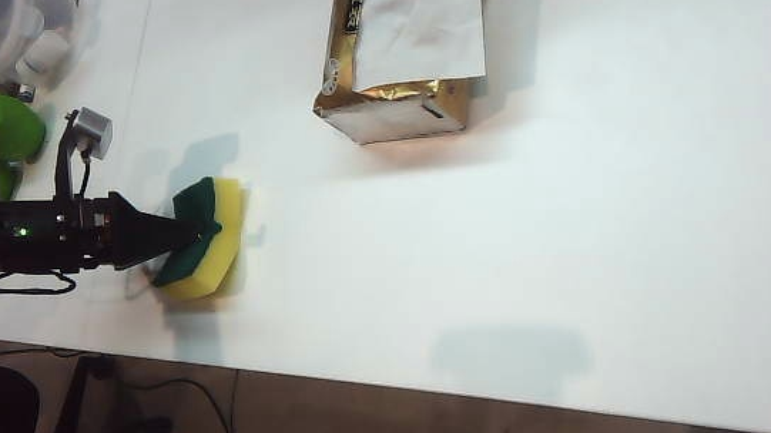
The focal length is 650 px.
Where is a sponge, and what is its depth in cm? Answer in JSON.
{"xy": [194, 271], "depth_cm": 54.4}
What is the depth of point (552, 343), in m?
0.375
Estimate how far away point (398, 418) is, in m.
1.355
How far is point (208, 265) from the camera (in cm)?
54.8
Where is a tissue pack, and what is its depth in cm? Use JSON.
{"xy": [406, 110], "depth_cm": 42.1}
